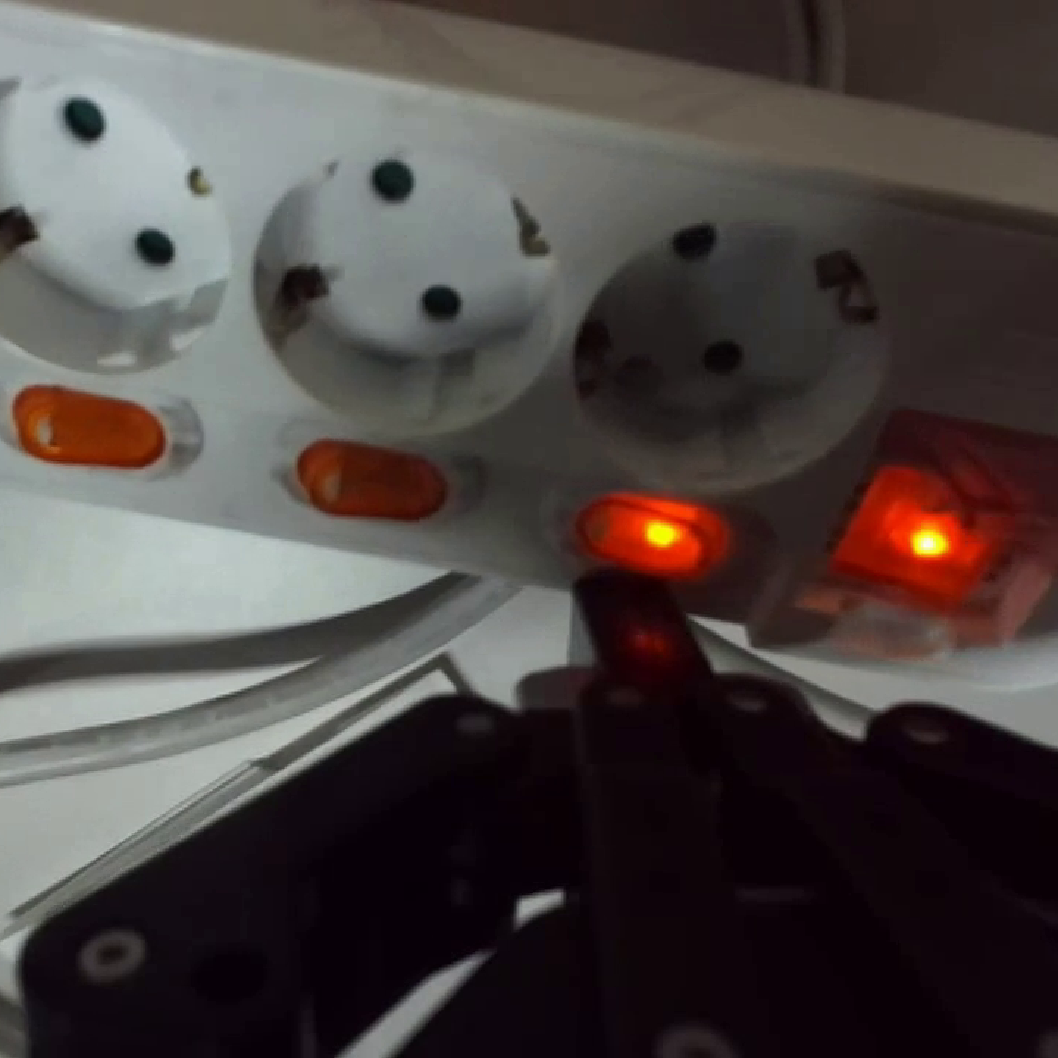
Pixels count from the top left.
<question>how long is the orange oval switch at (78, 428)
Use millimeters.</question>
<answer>approximately 22 mm</answer>
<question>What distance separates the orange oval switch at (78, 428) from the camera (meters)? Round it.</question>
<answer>approximately 0.15 m</answer>
